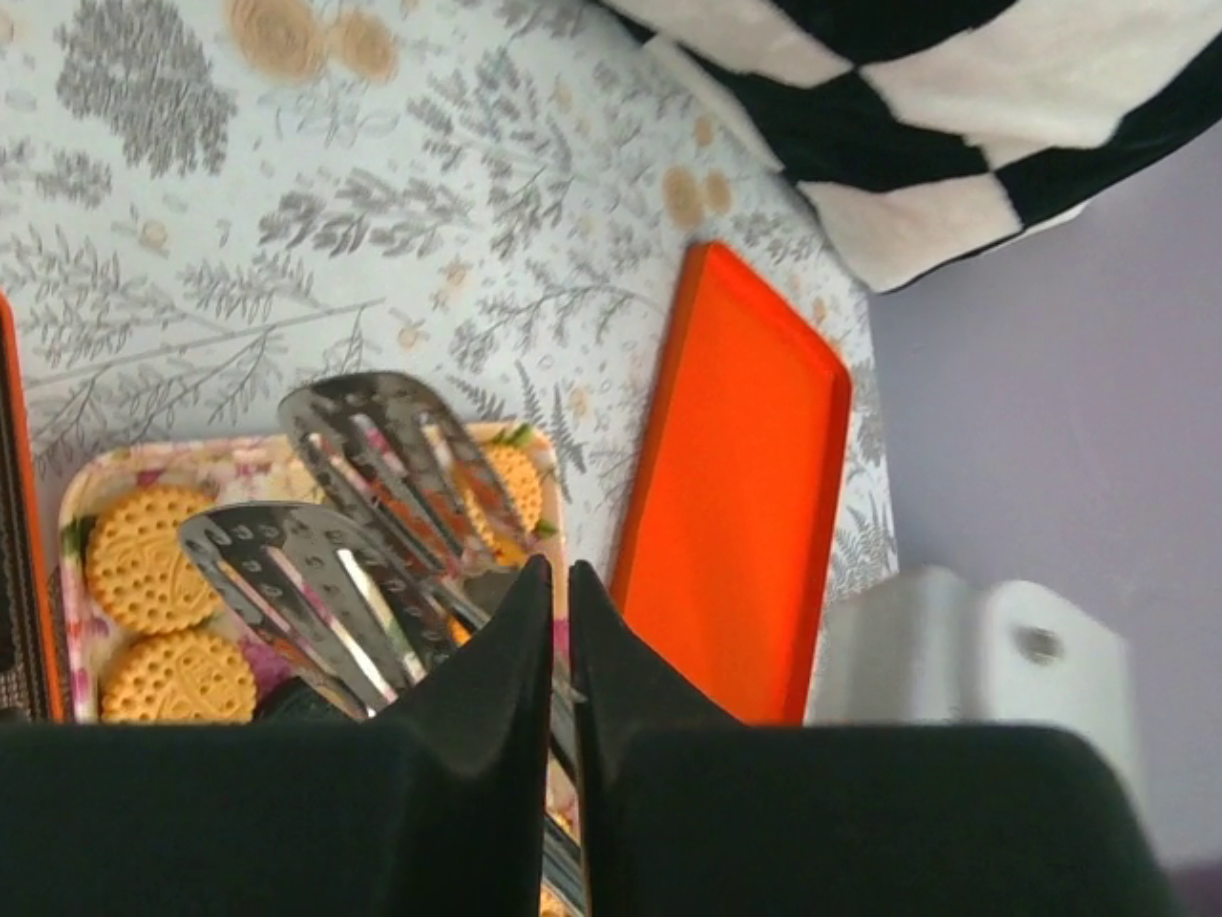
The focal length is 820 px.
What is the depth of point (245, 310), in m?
0.306
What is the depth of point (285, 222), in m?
0.319
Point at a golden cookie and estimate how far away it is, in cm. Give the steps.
Position in the image: (180, 679)
Edges: (109, 676), (252, 676)
Size in pixels = 252 − 109 = 143 px
True size ≈ 4.5 cm
Depth = focal length × true size ÷ size in pixels = 820 × 4.5 ÷ 143 = 25.8 cm
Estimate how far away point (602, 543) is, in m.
0.444
